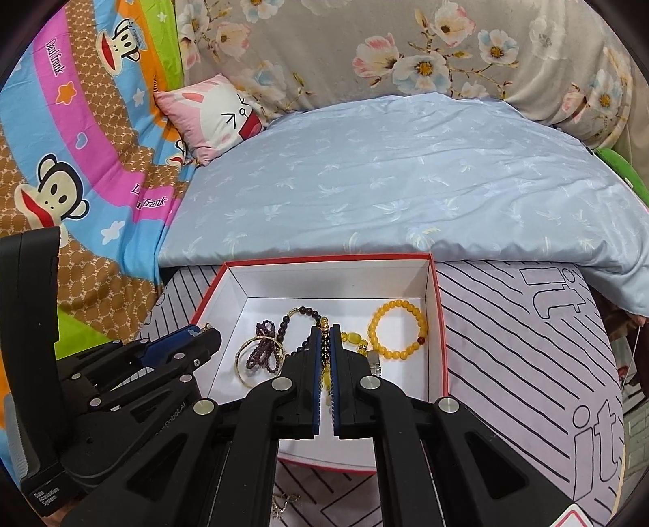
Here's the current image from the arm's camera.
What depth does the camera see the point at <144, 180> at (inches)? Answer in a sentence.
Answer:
In camera coordinates, the point at <144, 180> has a depth of 19 in.
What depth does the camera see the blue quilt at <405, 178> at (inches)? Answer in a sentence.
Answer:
In camera coordinates, the blue quilt at <405, 178> has a depth of 15 in.
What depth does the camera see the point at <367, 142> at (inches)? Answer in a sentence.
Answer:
In camera coordinates, the point at <367, 142> has a depth of 21 in.
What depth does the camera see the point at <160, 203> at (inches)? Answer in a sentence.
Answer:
In camera coordinates, the point at <160, 203> has a depth of 19 in.
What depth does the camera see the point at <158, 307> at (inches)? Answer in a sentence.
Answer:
In camera coordinates, the point at <158, 307> has a depth of 14 in.
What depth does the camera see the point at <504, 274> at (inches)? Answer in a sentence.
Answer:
In camera coordinates, the point at <504, 274> has a depth of 10 in.
